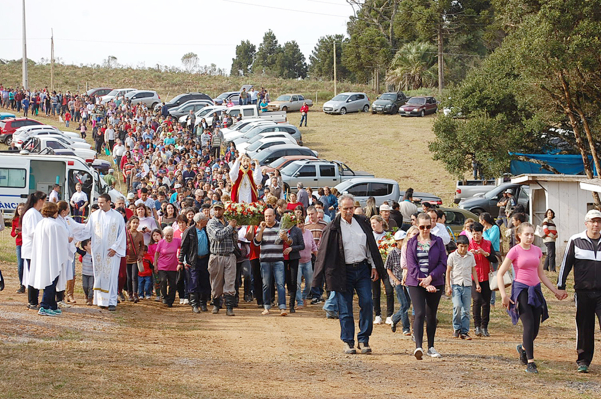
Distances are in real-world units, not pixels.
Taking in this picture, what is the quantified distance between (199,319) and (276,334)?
1.93 m

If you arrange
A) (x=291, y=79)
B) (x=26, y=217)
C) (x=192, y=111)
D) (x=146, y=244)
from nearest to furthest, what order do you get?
(x=26, y=217) → (x=146, y=244) → (x=192, y=111) → (x=291, y=79)

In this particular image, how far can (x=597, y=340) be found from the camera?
11547 millimetres

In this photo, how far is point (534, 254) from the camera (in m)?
8.83

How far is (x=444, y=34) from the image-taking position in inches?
2205

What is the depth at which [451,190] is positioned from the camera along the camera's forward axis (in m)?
32.5

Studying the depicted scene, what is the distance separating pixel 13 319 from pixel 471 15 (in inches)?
1943

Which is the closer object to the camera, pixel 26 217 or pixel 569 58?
pixel 26 217

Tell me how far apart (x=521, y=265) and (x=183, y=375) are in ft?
13.8

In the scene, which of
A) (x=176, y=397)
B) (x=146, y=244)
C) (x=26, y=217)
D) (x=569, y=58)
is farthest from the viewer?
(x=569, y=58)

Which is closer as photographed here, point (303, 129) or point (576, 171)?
point (576, 171)

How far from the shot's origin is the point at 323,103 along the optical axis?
57719 mm

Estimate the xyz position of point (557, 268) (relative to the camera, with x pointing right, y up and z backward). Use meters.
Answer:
(7.50, -2.02, -21.17)

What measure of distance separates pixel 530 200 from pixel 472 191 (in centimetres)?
678

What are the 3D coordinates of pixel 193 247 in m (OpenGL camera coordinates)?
(-1.90, -0.85, -12.88)

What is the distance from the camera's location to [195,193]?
19.6 metres

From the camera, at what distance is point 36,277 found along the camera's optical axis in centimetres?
1078

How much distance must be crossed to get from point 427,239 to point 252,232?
16.4 feet

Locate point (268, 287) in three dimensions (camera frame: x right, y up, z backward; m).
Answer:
(-0.57, -1.57, -12.85)

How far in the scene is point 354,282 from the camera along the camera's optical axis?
30.4 ft

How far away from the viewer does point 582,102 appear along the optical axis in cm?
2484

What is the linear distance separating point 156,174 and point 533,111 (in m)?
14.2

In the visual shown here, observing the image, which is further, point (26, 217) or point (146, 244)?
point (146, 244)
